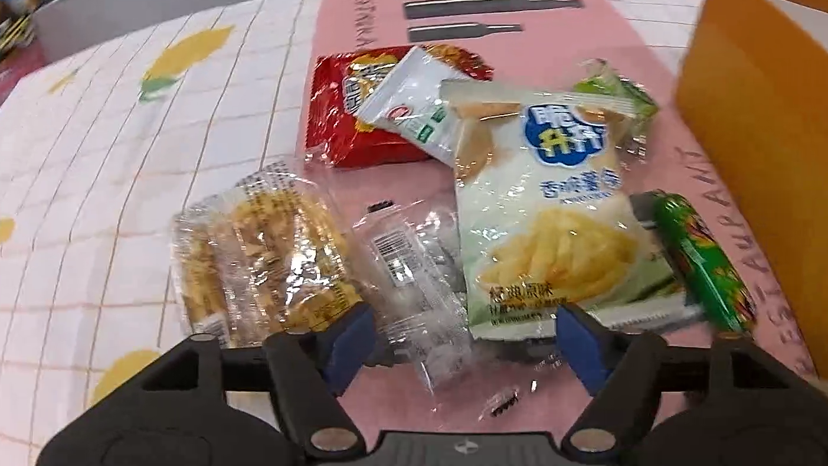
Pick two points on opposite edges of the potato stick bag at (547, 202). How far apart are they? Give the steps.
Physical size: about 6.9 cm
Edge pixels: (459, 214), (623, 193)
Size in pixels = sqrt((623 - 459)^2 + (214 - 193)^2) = 165 px
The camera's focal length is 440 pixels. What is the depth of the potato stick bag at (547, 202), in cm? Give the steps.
Depth = focal length * physical size / size in pixels = 440 * 6.9 / 165 = 18.4 cm
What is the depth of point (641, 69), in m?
0.318
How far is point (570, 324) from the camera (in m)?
0.123
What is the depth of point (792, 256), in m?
0.181
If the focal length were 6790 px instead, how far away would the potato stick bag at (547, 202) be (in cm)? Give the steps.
Depth = focal length * physical size / size in pixels = 6790 * 6.9 / 165 = 283.9 cm
